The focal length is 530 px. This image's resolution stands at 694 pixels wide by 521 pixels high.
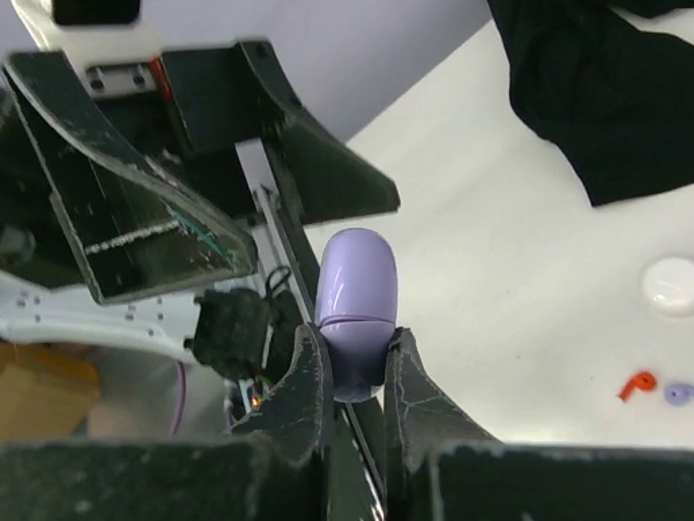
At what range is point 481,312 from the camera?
528 mm

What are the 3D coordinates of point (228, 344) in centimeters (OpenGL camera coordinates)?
(-11.6, -8.3, -52.1)

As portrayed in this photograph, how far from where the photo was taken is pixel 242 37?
2.196 feet

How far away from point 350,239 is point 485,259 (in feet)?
1.408

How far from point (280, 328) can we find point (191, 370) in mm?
180

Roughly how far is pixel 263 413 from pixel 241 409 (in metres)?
0.606

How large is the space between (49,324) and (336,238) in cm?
46.0

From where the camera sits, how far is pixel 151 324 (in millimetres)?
522

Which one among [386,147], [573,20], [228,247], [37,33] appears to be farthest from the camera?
[386,147]

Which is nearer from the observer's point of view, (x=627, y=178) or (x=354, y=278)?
(x=354, y=278)

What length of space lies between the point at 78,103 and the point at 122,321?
1.172 ft

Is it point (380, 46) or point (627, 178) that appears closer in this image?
point (627, 178)

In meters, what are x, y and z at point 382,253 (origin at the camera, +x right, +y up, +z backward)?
(0.010, 0.002, -0.145)

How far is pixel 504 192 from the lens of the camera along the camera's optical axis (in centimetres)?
57.2

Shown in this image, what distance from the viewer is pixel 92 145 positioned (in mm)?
193

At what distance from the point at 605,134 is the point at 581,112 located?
0.135 feet

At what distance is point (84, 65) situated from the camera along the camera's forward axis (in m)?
0.232

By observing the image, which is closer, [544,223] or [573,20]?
[544,223]

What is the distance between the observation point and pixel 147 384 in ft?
2.573

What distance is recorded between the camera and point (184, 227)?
0.192 metres

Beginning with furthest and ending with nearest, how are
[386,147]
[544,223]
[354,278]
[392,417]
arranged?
[386,147] > [544,223] > [354,278] > [392,417]

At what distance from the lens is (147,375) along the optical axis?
0.792 metres

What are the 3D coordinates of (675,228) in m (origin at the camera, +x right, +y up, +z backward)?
(0.291, 0.028, -0.452)
